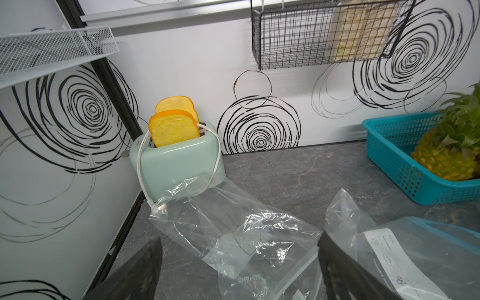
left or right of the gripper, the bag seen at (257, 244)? Right.
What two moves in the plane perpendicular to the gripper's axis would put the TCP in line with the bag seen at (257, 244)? Right 1.5 inches, then down 8.2 inches.
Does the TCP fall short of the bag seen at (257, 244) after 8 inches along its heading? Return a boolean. False
